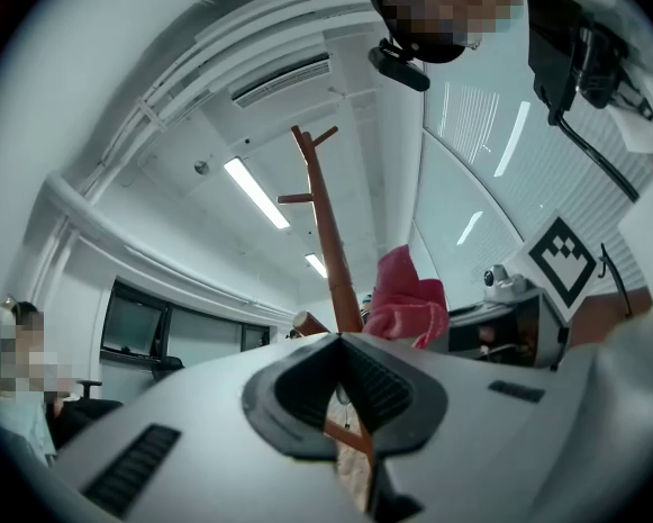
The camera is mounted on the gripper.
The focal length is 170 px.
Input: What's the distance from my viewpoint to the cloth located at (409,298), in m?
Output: 0.145 m.
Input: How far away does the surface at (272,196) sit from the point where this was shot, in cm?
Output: 249.9 cm.
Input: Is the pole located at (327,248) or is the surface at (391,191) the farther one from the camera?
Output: The surface at (391,191).
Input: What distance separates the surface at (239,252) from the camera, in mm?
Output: 3254 mm.
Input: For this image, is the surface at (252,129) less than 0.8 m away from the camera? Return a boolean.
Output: False
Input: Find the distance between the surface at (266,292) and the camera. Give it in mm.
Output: 3749 mm.
